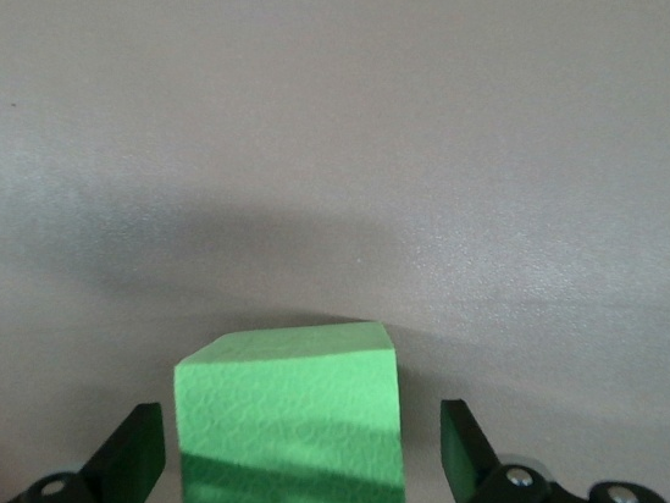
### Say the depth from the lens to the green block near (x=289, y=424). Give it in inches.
5.0 in

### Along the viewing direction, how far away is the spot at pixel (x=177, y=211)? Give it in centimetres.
18.7 cm

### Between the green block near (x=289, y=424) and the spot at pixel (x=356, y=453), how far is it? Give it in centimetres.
1.9 cm

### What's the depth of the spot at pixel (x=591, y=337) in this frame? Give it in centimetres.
18.3 cm

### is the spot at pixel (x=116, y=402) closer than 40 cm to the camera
Yep

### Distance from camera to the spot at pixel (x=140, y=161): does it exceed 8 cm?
Yep

